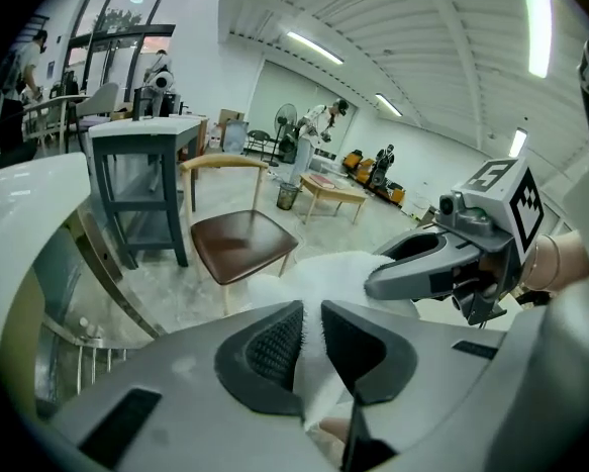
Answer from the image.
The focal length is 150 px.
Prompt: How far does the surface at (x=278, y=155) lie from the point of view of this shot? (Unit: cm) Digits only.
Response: 400.7

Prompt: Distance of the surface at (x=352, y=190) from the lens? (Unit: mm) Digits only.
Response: 1763

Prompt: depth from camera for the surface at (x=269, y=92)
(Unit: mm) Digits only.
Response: 3085

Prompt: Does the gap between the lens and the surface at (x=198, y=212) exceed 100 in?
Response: no

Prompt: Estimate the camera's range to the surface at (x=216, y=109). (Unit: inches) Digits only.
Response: 114.8

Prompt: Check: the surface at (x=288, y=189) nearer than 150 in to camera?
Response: yes

